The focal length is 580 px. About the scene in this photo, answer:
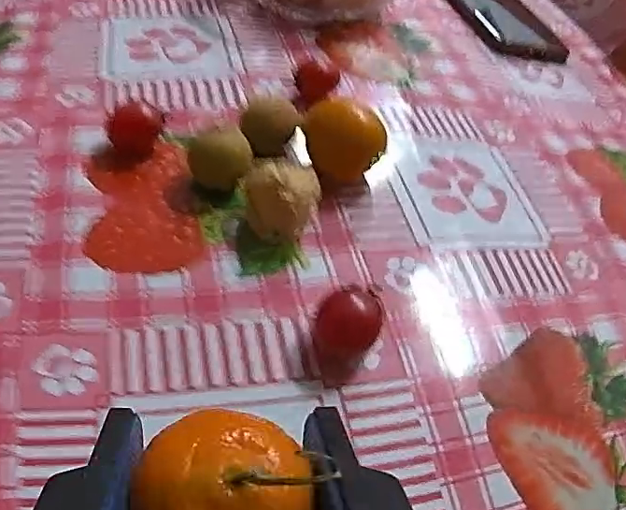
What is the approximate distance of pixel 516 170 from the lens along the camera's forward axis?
28.2cm

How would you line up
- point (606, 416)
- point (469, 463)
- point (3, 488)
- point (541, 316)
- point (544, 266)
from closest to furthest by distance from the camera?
point (3, 488) < point (469, 463) < point (606, 416) < point (541, 316) < point (544, 266)

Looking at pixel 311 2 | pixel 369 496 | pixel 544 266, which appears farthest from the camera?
pixel 311 2

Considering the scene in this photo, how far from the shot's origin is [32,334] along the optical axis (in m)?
0.169

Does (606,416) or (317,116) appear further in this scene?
(317,116)

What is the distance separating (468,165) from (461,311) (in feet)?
0.297

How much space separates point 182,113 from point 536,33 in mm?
290

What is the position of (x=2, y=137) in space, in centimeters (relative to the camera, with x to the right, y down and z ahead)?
(-13.5, -5.4, 22.3)

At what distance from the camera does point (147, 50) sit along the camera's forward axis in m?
0.286

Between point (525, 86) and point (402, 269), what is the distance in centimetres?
20.1

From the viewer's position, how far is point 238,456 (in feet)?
0.316

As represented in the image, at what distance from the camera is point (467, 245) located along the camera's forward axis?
0.236 metres

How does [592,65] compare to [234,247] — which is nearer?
[234,247]

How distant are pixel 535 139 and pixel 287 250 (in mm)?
178

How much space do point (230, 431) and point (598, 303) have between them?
19.7 centimetres

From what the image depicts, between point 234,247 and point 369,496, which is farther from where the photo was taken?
point 234,247

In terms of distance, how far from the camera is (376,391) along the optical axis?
0.184 metres

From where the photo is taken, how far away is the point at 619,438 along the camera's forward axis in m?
0.192

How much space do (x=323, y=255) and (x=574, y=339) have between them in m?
0.109

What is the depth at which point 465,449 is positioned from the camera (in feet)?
0.580

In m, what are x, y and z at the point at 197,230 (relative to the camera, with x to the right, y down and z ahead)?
(-0.043, -0.009, 0.212)

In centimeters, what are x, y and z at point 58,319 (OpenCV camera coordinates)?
(-8.3, 2.1, 17.5)

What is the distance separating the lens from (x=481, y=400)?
0.623 ft
